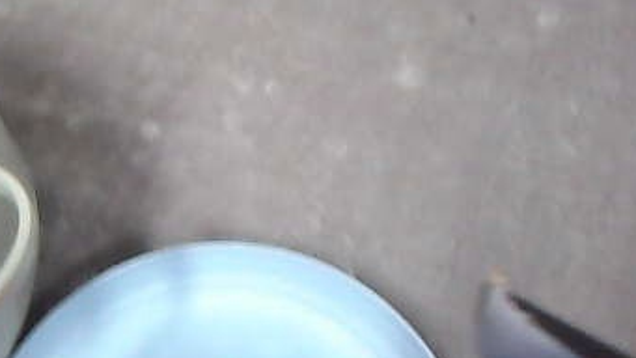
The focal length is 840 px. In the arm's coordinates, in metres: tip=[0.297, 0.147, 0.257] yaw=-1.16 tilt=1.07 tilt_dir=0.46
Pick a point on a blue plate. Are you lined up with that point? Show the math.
Blue plate: pixel (193, 317)
Where the gripper would land if lowered vertically: below the picture
Error right in the picture ≈ -0.017 m
Error up in the picture ≈ 0.121 m
Picture right, in the arm's axes = (cos(yaw), sin(yaw)) = (cos(-1.16), sin(-1.16)) = (0.399, -0.917)
Picture up, in the arm's axes = (-sin(yaw), cos(yaw)) = (0.917, 0.399)
Move = error right × picture right + error up × picture up = -0.017 × (0.399, -0.917) + 0.121 × (0.917, 0.399) = (0.104, 0.064) m
Target = tip + move = (0.297, 0.147) + (0.104, 0.064) = (0.401, 0.211) m
Length of the move = √(0.104² + 0.064²) = 0.122 m
Lined up (within 0.02 m)? 0.122 ≥ 0.02, so no
